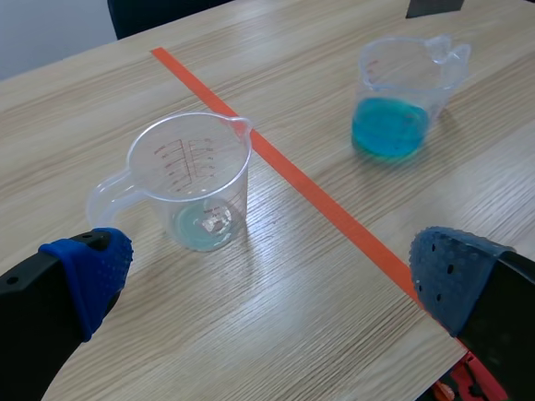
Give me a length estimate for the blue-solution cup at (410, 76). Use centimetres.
11.1 centimetres
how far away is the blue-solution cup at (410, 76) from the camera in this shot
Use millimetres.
368 millimetres
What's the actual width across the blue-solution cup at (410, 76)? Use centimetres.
7.7 centimetres
